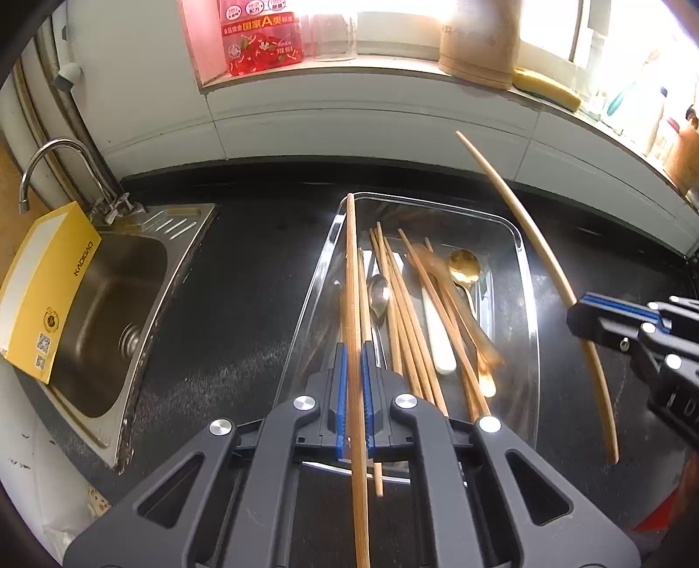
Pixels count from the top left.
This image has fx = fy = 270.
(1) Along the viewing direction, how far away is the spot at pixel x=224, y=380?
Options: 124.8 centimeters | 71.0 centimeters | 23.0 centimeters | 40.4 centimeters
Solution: 23.0 centimeters
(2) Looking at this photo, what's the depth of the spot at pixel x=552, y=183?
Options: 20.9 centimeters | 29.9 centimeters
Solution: 29.9 centimeters
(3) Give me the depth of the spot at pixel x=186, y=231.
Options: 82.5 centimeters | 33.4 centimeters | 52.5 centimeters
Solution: 33.4 centimeters
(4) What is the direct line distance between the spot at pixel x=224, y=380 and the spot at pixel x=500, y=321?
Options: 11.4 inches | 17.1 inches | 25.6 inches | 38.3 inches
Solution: 11.4 inches
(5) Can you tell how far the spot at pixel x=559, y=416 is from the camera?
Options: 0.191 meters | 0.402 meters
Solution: 0.191 meters
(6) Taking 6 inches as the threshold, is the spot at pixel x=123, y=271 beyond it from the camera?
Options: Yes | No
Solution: Yes
